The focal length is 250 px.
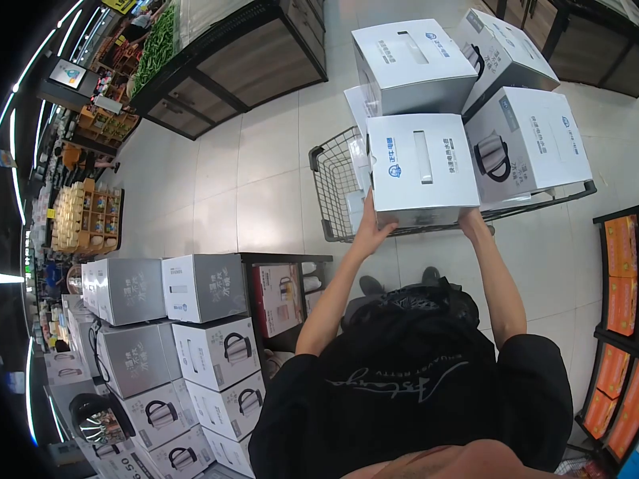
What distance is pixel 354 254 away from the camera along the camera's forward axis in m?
0.53

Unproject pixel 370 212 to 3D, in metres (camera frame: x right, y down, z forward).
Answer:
(0.113, -0.061, 0.541)

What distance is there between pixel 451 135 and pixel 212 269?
0.68 metres

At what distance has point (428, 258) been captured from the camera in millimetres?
1401

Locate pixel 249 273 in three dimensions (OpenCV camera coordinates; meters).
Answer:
(-0.241, 0.116, 0.818)

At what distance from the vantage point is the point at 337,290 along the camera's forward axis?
1.658 ft

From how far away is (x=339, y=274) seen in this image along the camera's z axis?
528 mm

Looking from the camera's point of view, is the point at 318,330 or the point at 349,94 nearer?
the point at 318,330

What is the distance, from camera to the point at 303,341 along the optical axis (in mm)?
440

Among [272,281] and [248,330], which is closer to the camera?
[248,330]

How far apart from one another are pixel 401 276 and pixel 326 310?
1.06 meters

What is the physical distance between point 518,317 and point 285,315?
0.85 metres

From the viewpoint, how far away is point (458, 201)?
14.00 inches

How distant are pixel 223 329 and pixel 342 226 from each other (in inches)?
23.54

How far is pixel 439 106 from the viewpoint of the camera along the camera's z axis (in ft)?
1.28

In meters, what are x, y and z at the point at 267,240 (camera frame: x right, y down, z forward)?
(-0.395, 0.010, 1.858)

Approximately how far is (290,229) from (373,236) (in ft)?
4.27

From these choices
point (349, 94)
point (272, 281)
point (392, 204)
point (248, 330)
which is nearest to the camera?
point (392, 204)

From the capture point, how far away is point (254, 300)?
2.704 feet

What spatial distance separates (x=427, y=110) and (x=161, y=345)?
954mm

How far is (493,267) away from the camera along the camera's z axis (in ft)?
1.25

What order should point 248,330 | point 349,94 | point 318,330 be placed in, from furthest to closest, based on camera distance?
point 248,330 → point 349,94 → point 318,330
